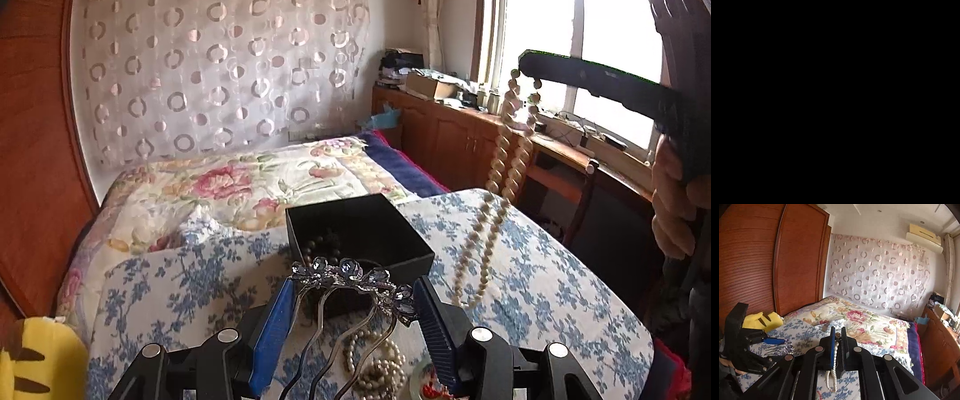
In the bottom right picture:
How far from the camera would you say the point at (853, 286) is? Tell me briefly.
The point at (853, 286) is at a depth of 2.220 m.
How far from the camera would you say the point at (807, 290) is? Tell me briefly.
The point at (807, 290) is at a depth of 1.303 m.
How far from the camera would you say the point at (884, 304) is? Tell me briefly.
The point at (884, 304) is at a depth of 1.996 m.
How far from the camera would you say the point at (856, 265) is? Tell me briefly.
The point at (856, 265) is at a depth of 2.050 m.
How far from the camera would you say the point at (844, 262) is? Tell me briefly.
The point at (844, 262) is at a depth of 2.149 m.
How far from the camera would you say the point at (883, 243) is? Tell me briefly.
The point at (883, 243) is at a depth of 1.635 m.
